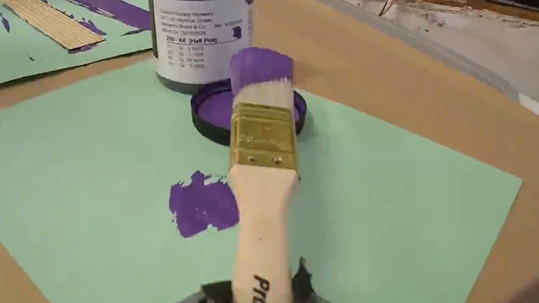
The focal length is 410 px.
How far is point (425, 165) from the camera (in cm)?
23.5
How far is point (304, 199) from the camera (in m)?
0.205
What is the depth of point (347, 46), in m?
0.381
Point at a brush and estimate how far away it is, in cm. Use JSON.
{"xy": [262, 177], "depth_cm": 14.6}
